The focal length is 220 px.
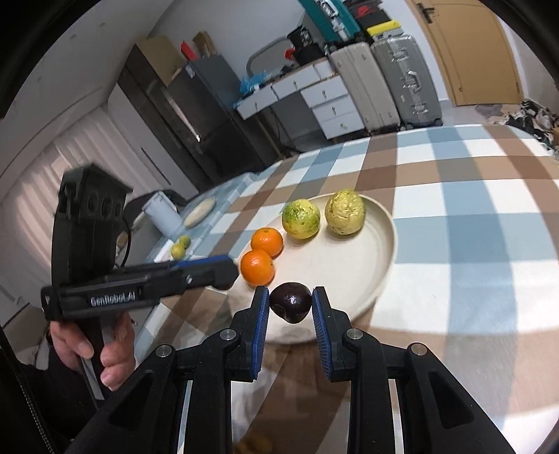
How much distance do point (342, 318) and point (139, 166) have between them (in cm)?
381.0

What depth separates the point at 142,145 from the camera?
254.1 centimetres

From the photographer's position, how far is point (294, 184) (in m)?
0.44

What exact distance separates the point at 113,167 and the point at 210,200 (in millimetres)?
2937

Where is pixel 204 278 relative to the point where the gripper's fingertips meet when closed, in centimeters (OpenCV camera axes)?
(-6.3, -0.9, 1.9)

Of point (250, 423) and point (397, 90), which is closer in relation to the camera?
point (250, 423)

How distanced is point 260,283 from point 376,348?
7.59 inches

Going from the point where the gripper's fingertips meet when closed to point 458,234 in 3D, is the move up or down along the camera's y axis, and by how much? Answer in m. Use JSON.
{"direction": "up", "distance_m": 0.044}

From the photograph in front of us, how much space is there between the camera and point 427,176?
9.77 inches

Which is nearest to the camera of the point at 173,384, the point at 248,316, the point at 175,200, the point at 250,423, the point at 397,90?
the point at 173,384

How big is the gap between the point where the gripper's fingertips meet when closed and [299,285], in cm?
1.1

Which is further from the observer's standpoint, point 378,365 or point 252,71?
point 252,71

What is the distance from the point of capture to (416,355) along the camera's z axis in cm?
6.3

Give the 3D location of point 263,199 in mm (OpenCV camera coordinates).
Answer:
(-58, -92, 467)

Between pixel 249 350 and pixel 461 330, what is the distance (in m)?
0.15

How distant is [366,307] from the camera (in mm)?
156

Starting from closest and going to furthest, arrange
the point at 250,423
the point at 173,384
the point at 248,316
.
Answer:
the point at 173,384
the point at 248,316
the point at 250,423

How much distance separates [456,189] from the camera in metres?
0.20

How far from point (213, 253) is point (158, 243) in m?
0.99

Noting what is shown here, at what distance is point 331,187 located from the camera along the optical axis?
357 mm

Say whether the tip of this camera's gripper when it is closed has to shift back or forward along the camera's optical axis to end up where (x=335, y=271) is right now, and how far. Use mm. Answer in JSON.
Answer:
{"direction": "forward", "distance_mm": 94}

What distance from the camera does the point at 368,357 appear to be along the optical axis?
66 millimetres

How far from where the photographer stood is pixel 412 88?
104.7 centimetres

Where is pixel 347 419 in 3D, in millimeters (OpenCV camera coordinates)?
(44, 133, 114)

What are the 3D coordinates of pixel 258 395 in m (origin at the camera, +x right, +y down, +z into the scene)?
(-0.030, 0.145, 0.163)

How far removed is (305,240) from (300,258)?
0.03 metres

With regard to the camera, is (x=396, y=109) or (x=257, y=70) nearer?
(x=396, y=109)
